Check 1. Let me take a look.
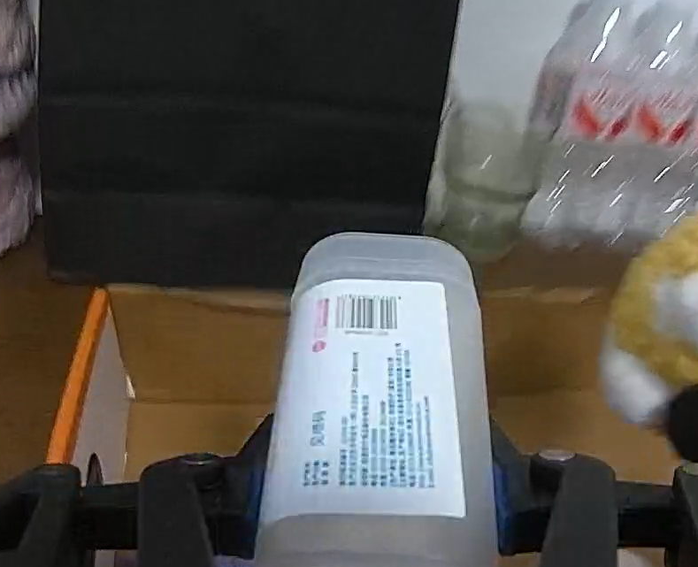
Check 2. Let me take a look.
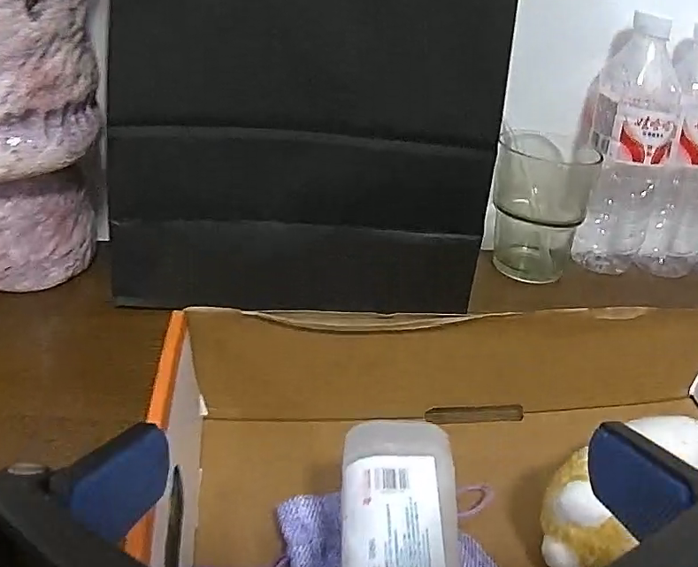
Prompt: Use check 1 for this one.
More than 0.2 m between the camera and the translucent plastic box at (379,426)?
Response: Nope

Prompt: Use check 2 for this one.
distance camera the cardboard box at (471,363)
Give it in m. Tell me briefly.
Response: The depth is 0.356 m.

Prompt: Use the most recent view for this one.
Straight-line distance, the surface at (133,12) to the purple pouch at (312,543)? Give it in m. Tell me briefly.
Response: approx 0.315 m

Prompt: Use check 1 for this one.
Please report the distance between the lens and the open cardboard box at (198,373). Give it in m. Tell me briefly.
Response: I'd say 0.336 m.

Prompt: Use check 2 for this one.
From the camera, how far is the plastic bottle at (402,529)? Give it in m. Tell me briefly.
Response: That's 0.215 m.

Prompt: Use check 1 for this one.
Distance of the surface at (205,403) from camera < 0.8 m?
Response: Yep

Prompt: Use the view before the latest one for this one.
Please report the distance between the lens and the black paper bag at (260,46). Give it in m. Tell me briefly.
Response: Somewhere near 0.371 m.

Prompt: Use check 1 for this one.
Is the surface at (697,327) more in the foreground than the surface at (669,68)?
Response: Yep

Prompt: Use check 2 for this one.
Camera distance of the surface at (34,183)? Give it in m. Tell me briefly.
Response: 0.423 m.

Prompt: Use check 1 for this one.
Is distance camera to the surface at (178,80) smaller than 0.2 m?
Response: Nope

